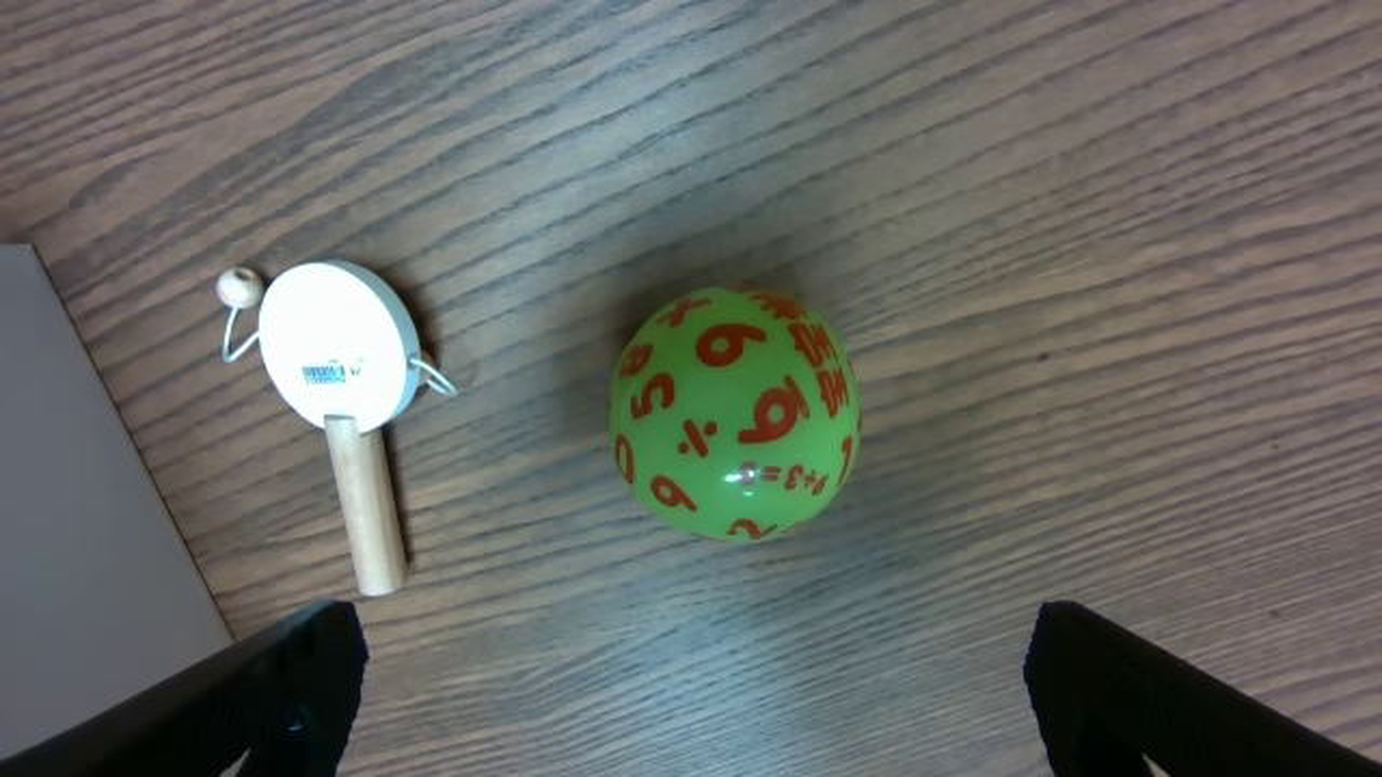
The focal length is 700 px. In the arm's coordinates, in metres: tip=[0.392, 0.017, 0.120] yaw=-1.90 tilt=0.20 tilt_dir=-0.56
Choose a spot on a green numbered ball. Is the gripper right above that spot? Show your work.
Green numbered ball: at (737, 389)
Going straight down, the gripper lands at: (673, 474)
Gap right in the picture ≈ 0.014 m
Gap up in the picture ≈ 0.020 m
Picture right, in the arm's axes = (cos(yaw), sin(yaw)) = (cos(-1.90), sin(-1.90)) = (-0.323, -0.946)
Picture up, in the arm's axes = (-sin(yaw), cos(yaw)) = (0.946, -0.323)
Move = gap right × picture right + gap up × picture up = 0.014 × (-0.323, -0.946) + 0.020 × (0.946, -0.323) = (0.014, -0.020) m
Target = tip + move = (0.392, 0.017) + (0.014, -0.020) = (0.406, -0.003) m
Distance to move = √(0.014² + (-0.020)²) = 0.024 m
Lined up (within 0.02 m)? 0.024 ≥ 0.02, so no
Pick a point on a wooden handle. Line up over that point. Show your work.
Wooden handle: at (357, 450)
Going straight down, the gripper lands at: (673, 474)
Gap right in the picture ≈ -0.092 m
Gap up in the picture ≈ -0.010 m (measured parallel to the ground, though from here the point appears above the landing spot)
Picture right, in the arm's axes = (cos(yaw), sin(yaw)) = (cos(-1.90), sin(-1.90)) = (-0.323, -0.946)
Picture up, in the arm's axes = (-sin(yaw), cos(yaw)) = (0.946, -0.323)
Move = gap right × picture right + gap up × picture up = -0.092 × (-0.323, -0.946) + (-0.010) × (0.946, -0.323) = (0.020, 0.090) m
Target = tip + move = (0.392, 0.017) + (0.020, 0.090) = (0.412, 0.107) m
Distance to move = √(0.020² + 0.090²) = 0.092 m
Lined up before the move (within 0.02 m)? 0.092 ≥ 0.02, so no
